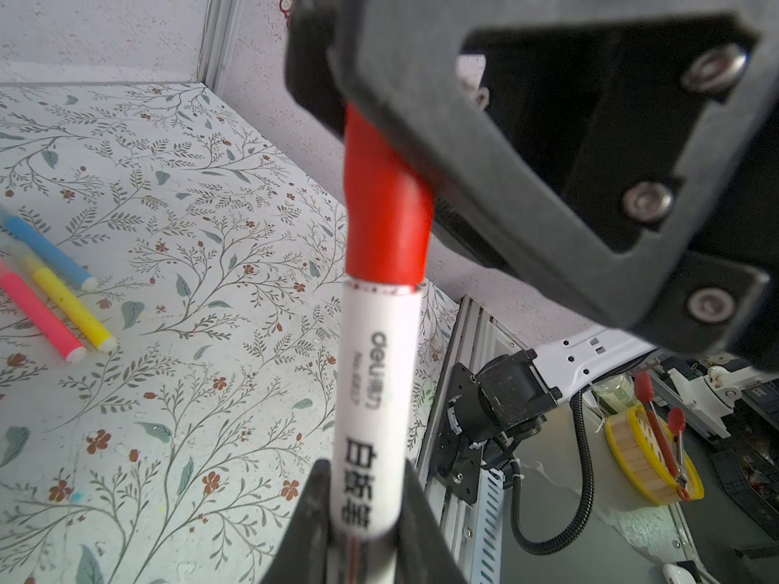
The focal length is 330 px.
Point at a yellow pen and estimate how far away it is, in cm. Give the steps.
Pixel: (95, 331)
Endpoints: (12, 244), (112, 350)
Apparent span = sqrt((112 - 12)^2 + (350 - 244)^2) = 146 px
Physical span: about 13.8 cm
Depth = focal length * physical span / apparent span = 330 * 13.8 / 146 = 31.2 cm
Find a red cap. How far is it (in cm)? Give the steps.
Pixel: (390, 197)
Endpoints: (345, 195), (433, 195)
Apparent span = 433 - 345 = 88 px
Physical span: about 1.4 cm
Depth = focal length * physical span / apparent span = 330 * 1.4 / 88 = 5.2 cm
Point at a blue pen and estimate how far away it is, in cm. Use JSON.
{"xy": [56, 258], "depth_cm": 32.6}
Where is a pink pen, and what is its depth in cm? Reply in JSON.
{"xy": [7, 278], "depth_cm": 29.4}
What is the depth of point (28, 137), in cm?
40.3
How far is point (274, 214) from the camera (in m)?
0.560
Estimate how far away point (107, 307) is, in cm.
33.5
